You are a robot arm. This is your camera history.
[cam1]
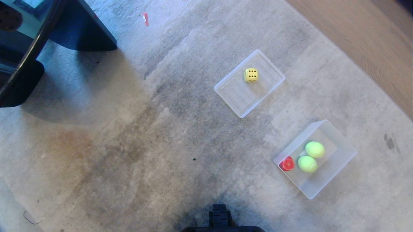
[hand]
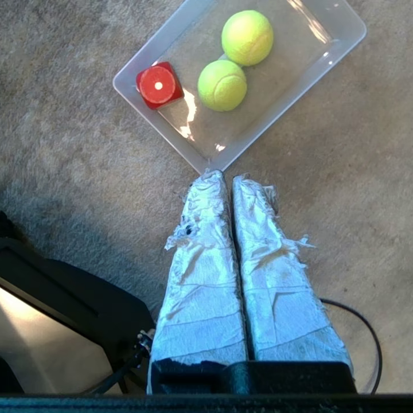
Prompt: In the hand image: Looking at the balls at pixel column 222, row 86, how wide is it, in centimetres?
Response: ~6.1 centimeters

